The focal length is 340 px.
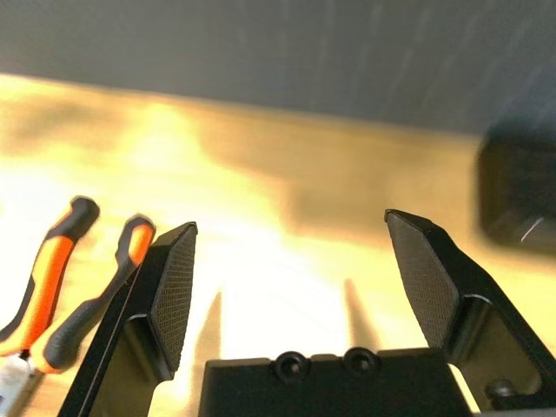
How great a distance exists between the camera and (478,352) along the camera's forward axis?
0.081 m

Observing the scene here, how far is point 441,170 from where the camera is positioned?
0.851 feet

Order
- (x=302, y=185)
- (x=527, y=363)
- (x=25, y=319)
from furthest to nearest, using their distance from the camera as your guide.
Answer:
(x=302, y=185) → (x=25, y=319) → (x=527, y=363)

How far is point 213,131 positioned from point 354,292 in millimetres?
154

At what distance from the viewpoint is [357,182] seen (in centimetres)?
25.0

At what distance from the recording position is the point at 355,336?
7.98 inches

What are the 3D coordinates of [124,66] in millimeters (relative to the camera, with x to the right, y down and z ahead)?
(-114, -109, 259)

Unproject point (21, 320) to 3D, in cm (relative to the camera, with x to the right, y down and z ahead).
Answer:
(-14.2, 6.3, 19.0)

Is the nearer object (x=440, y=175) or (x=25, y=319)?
(x=25, y=319)

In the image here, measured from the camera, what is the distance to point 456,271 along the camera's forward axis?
8.5cm

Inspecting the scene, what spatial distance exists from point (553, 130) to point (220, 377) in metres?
0.291

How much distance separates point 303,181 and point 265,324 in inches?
4.08

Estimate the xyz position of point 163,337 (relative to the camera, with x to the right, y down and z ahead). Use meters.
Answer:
(-0.027, 0.032, 0.085)

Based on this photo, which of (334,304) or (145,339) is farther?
(334,304)

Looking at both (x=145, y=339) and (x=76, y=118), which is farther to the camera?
(x=76, y=118)

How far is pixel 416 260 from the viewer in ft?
0.342

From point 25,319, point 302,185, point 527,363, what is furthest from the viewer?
point 302,185

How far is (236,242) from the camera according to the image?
0.225m

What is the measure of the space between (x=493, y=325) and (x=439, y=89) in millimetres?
207

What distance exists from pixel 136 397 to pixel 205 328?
0.408 feet

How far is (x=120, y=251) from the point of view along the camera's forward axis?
0.681ft

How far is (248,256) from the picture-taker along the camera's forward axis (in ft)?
0.726

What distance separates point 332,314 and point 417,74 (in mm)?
169
